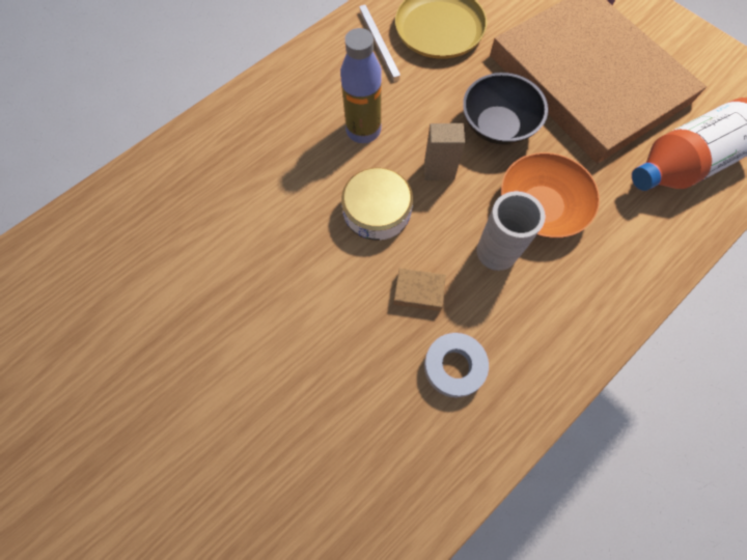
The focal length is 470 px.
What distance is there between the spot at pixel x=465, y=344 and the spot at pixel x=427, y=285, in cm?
7.8
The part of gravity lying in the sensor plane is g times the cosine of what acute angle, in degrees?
70
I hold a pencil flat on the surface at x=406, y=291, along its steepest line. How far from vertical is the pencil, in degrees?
90
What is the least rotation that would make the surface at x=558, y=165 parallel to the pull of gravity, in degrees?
47
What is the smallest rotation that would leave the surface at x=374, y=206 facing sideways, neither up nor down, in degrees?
90
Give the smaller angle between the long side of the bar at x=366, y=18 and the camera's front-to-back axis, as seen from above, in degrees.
18
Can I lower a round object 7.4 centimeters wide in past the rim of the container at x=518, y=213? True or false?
false
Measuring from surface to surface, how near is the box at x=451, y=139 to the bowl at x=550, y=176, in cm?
5.5
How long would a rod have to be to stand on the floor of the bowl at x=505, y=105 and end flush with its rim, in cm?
3.3
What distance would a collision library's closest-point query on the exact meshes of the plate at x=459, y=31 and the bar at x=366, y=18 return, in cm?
2.3
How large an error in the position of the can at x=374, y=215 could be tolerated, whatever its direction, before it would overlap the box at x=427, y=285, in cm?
4.5
